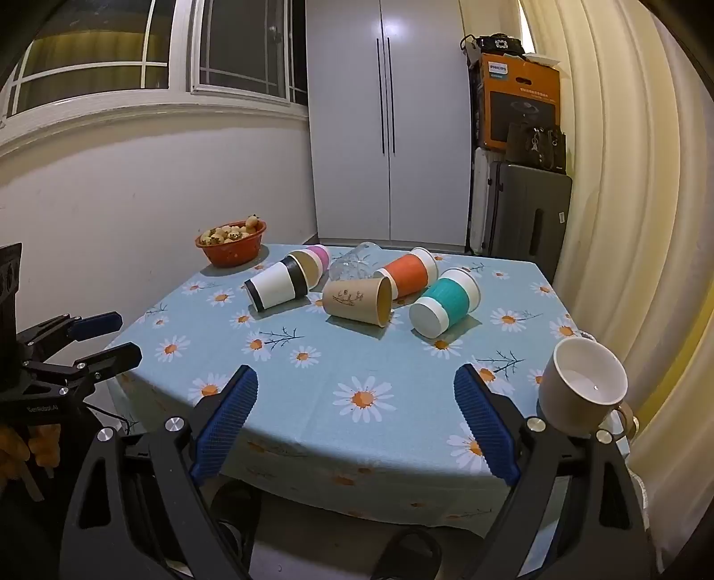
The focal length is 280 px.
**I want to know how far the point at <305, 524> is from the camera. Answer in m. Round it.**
0.44 m.

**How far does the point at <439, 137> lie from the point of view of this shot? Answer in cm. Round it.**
137 cm.

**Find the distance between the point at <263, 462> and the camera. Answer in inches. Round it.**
11 in.

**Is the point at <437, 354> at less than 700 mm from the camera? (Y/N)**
Y.

